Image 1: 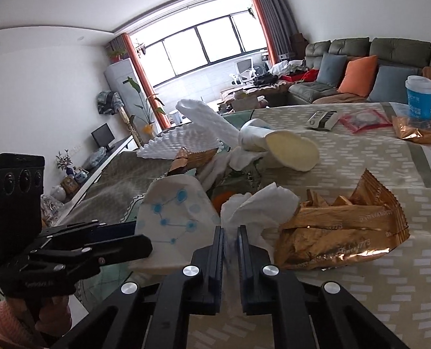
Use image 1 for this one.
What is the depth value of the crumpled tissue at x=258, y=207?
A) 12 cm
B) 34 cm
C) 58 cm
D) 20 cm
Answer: A
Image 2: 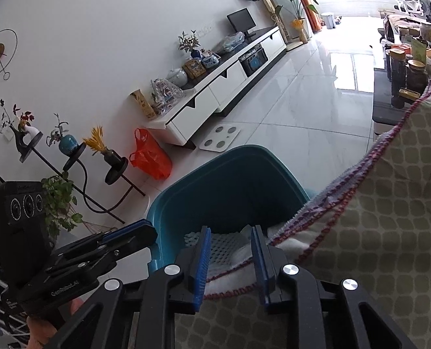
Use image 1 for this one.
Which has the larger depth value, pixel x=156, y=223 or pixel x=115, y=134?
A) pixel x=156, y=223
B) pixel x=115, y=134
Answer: B
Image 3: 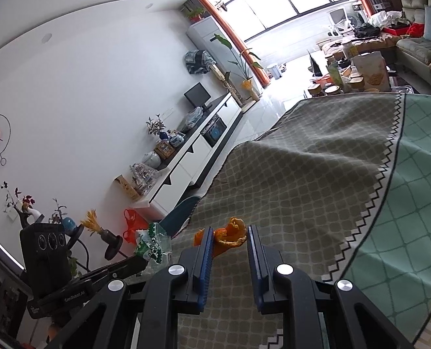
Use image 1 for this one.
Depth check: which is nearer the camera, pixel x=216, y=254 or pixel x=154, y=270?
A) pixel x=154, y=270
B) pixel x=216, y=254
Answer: B
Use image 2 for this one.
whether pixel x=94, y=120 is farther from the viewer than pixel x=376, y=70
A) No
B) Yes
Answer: B
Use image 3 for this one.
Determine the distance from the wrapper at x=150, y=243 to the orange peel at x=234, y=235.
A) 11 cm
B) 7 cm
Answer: A
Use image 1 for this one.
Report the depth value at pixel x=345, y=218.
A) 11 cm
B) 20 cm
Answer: A
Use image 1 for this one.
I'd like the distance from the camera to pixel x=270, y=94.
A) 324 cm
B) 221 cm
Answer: B
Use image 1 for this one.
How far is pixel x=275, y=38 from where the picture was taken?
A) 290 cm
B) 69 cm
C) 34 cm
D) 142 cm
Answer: A
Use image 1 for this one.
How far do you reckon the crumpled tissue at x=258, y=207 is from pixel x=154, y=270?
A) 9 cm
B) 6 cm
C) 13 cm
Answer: A
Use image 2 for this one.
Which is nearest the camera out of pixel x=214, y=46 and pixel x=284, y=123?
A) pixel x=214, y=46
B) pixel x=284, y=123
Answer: B
